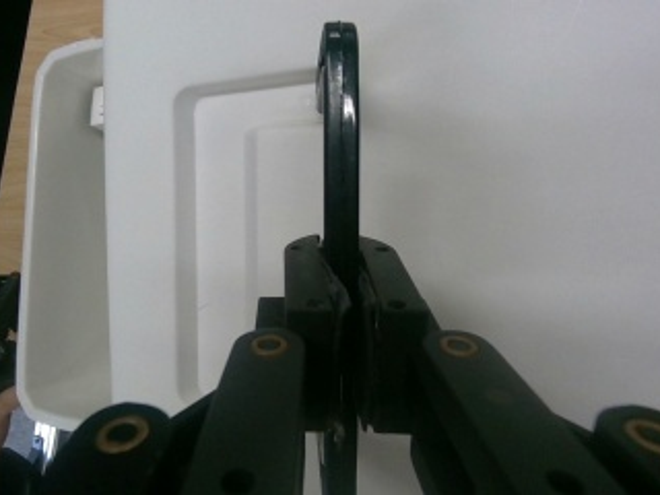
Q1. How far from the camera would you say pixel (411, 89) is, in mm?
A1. Approximately 158 millimetres.

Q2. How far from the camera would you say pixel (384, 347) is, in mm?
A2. Approximately 76 millimetres.

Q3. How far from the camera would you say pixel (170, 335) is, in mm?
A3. Approximately 184 millimetres.

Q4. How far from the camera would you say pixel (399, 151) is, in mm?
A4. Approximately 161 millimetres.

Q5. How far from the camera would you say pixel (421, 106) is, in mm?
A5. Approximately 158 millimetres.

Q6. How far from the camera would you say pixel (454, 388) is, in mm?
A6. Approximately 63 millimetres.

